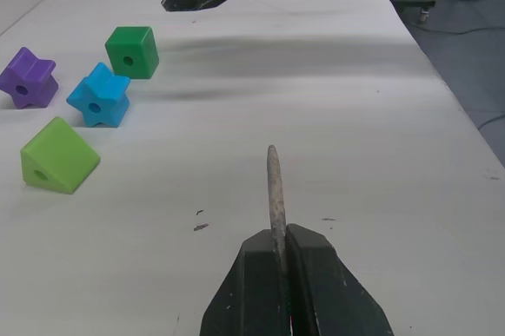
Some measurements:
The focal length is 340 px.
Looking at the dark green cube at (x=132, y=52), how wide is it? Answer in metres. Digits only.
0.038
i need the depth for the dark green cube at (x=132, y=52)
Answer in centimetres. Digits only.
25.1
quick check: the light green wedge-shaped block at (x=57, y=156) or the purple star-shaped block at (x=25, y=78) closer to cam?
light green wedge-shaped block
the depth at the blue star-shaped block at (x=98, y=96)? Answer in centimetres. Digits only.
20.9
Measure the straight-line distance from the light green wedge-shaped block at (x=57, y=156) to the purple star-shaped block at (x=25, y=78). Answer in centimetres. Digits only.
9.2
